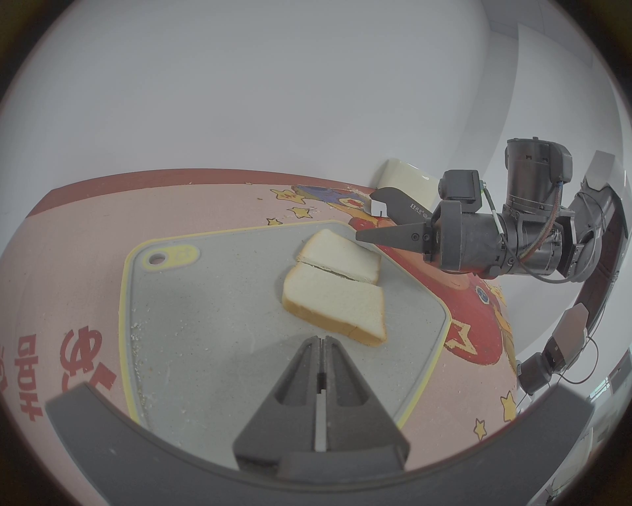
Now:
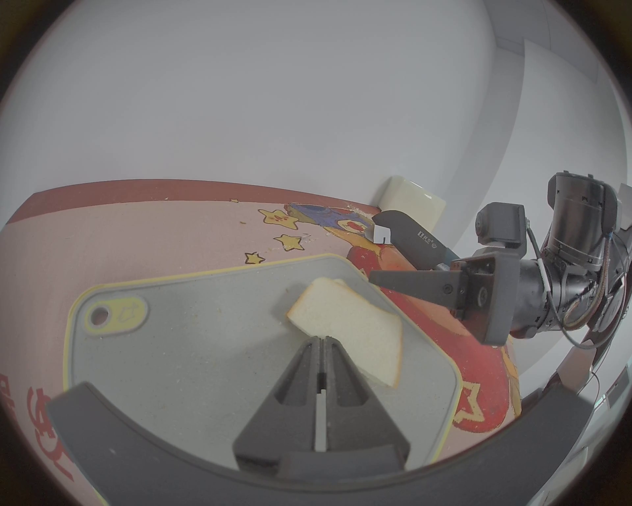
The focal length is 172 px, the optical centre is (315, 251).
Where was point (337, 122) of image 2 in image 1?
[334, 111]
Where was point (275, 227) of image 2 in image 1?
[286, 202]
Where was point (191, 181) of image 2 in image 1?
[207, 169]
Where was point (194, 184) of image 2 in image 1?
[211, 172]
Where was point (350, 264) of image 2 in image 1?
[349, 227]
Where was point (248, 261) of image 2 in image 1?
[270, 223]
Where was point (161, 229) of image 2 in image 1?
[194, 204]
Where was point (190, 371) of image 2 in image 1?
[238, 287]
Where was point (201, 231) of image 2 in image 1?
[228, 204]
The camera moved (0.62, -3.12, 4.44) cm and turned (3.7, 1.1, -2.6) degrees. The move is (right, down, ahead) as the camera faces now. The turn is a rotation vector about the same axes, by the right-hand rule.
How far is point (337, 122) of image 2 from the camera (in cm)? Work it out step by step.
Match in image 1: (334, 111)
Lens distortion: too large to triangulate
Estimated depth ≈ 35.8 cm
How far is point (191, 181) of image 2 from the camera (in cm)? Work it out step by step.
Match in image 1: (207, 169)
Lens distortion: too large to triangulate
Estimated depth ≈ 26.0 cm
